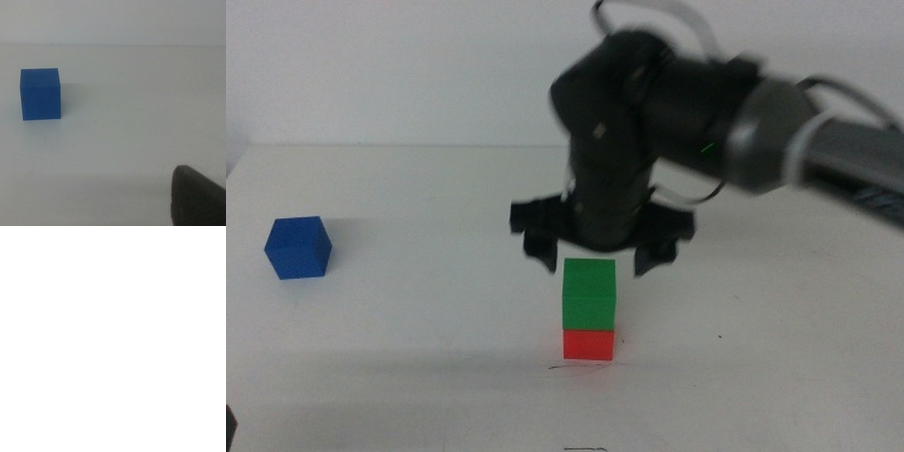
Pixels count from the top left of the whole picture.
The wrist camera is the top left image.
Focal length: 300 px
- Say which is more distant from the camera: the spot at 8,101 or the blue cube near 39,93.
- The spot at 8,101
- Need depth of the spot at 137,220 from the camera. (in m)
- 0.281 meters
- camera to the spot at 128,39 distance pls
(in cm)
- 62.9 centimeters
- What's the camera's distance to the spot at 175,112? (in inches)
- 17.2 inches
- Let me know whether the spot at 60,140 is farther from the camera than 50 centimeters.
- Nope
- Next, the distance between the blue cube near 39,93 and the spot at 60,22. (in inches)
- 10.8 inches
